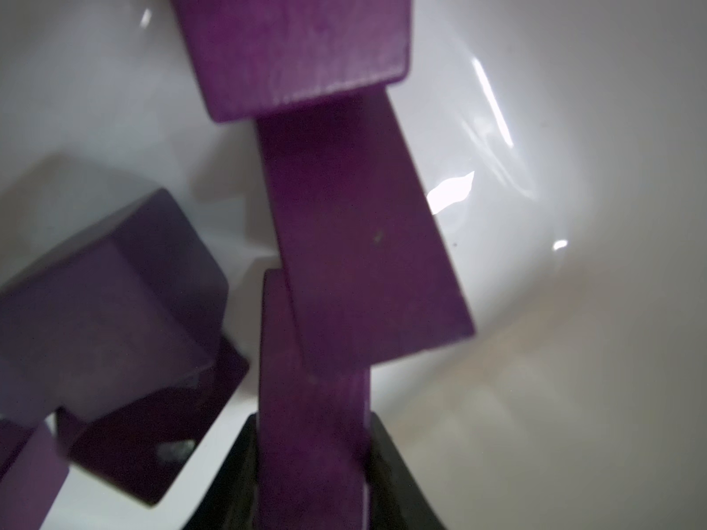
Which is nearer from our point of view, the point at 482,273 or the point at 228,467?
the point at 228,467

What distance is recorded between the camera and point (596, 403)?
0.092 m

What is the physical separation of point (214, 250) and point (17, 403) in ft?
0.194

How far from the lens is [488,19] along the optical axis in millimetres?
66

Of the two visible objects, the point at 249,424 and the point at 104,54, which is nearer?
the point at 104,54

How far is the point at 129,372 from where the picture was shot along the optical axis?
51 mm

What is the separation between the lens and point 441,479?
0.108m

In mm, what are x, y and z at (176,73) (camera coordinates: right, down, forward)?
(-38, -38, 58)

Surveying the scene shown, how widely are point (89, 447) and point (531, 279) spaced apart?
0.131 m

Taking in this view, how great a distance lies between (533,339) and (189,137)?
11.8 centimetres

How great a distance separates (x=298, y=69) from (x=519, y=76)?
0.060m

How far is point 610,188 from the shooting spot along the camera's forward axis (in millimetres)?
84

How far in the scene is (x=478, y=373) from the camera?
0.115 m

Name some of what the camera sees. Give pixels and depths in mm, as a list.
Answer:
- longer purple brick (362, 239): 56 mm
- thin purple bar (311, 366): 51 mm

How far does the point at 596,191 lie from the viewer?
0.087 m

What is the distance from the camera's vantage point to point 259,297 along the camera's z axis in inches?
3.38

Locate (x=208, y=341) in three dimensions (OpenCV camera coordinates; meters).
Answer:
(-0.030, 0.014, 0.057)
